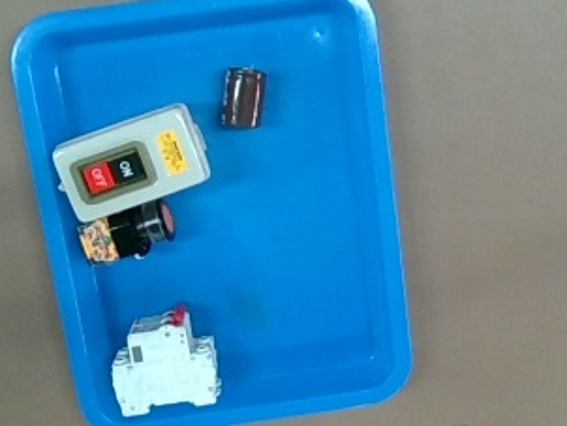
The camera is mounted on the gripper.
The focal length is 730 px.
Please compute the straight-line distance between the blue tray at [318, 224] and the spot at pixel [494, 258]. Approx. 0.148 meters
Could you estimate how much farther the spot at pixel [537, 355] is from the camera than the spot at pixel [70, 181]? Approx. 0.106 meters
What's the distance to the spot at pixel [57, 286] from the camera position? Approx. 0.552 meters
